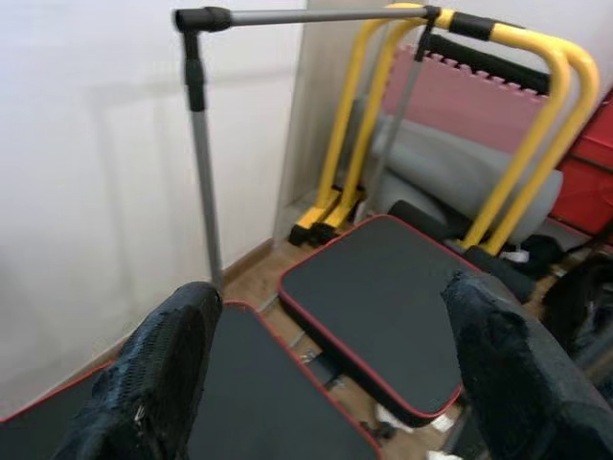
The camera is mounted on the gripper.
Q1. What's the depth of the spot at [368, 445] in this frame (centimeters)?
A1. 42.6

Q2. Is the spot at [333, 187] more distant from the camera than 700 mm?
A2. Yes.

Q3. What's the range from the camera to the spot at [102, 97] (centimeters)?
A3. 58.3

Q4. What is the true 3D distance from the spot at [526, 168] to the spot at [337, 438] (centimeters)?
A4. 100.6

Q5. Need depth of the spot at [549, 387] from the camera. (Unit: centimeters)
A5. 6.3

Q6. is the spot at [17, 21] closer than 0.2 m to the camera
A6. No.

